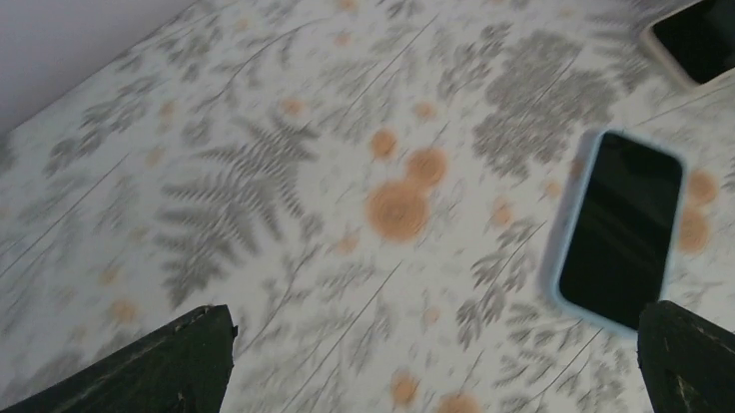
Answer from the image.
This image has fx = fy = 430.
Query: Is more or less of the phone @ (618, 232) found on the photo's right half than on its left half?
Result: more
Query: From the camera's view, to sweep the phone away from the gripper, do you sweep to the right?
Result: yes
